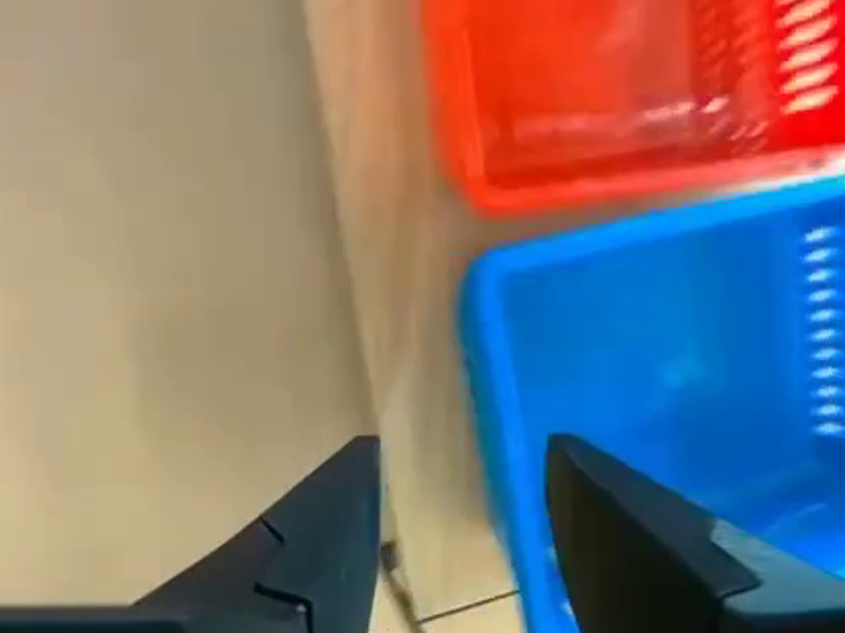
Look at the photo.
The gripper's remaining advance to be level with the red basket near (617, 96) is 16.7 centimetres.
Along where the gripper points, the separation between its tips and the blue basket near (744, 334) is 16.7 centimetres.
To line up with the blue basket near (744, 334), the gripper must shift right.
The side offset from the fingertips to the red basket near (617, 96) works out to 6.1 centimetres to the right.
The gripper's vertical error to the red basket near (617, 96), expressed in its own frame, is 6.2 centimetres up.
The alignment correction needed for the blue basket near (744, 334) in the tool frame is 12.3 centimetres to the right and 2.9 centimetres down.
